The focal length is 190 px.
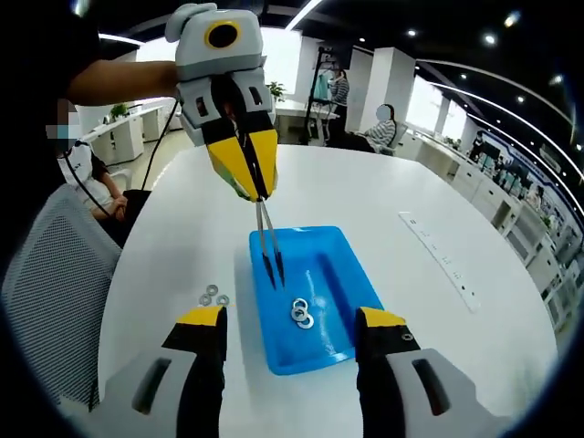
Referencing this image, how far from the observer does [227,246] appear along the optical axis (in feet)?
0.909

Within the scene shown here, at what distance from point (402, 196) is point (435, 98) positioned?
5603 millimetres

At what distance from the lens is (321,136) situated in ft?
7.084

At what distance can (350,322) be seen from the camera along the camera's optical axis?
202 mm

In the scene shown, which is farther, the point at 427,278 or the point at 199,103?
the point at 427,278

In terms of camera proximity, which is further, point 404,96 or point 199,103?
point 404,96

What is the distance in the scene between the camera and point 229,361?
0.153 m

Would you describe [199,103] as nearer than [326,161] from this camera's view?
Yes

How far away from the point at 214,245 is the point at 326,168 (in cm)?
41.2

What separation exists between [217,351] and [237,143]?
0.122 meters

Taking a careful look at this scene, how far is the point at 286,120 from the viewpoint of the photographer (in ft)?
8.431

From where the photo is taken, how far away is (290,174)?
0.493 meters

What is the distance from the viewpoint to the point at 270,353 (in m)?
0.129

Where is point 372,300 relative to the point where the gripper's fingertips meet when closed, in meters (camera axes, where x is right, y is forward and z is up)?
(0.080, 0.056, -0.021)

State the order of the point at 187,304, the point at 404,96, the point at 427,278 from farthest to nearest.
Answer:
the point at 404,96 > the point at 427,278 > the point at 187,304

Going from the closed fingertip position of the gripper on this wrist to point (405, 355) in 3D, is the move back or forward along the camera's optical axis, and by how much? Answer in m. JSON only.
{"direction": "back", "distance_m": 0.071}

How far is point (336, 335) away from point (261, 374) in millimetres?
94

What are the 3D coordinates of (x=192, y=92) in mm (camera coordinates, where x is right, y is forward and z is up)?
(-83, 117, 108)

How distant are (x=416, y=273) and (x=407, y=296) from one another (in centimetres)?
6.0

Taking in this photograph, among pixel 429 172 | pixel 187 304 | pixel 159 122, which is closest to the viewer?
pixel 187 304

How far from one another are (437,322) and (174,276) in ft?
1.271

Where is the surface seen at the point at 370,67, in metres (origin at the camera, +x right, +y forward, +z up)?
(1.784, 3.096, 3.573)

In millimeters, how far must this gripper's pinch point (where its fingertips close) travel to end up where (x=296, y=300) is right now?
98

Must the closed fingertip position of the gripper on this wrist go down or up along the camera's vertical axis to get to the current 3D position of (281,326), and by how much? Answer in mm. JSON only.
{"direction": "down", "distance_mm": 54}

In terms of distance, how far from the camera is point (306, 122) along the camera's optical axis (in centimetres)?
179.8

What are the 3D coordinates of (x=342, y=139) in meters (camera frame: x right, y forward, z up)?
(0.564, 2.014, 0.962)

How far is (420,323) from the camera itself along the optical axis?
20.3cm
